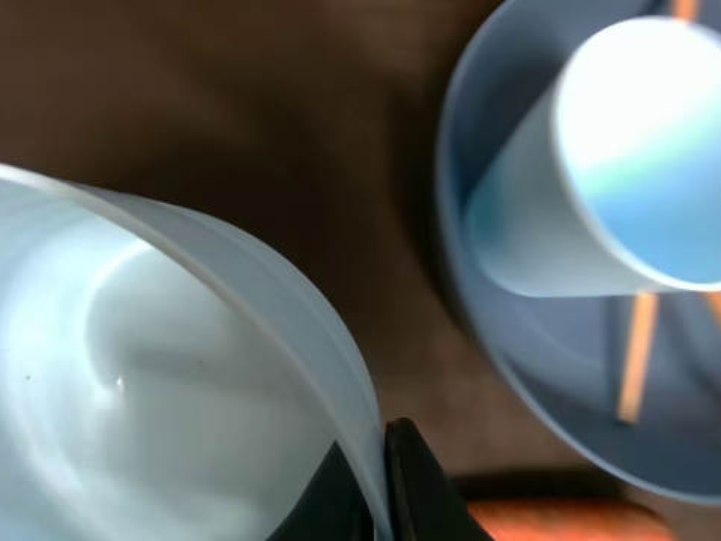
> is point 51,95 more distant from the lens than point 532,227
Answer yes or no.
yes
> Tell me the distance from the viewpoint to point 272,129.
~7.7 in
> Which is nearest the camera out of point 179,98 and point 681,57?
point 681,57
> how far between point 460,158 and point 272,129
~3.0 in
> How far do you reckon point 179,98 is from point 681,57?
~6.8 in
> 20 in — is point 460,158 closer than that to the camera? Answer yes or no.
yes
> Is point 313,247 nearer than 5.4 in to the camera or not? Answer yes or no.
no
